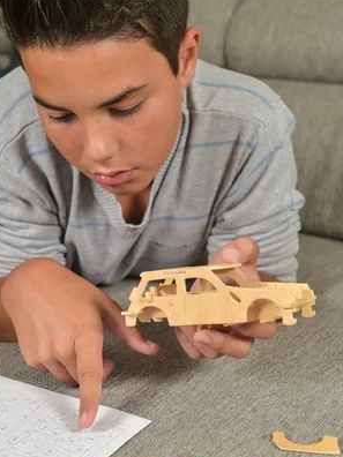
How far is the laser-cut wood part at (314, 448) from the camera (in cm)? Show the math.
Opposite edges: (272, 441), (339, 446)
Physical size ~ 7.6 cm
Size in pixels = sqrt((339 - 272)**2 + (446 - 441)**2) = 67 px
Focal length ~ 750 px
Depth = focal length * physical size / size in pixels = 750 * 7.6 / 67 = 85.1 cm
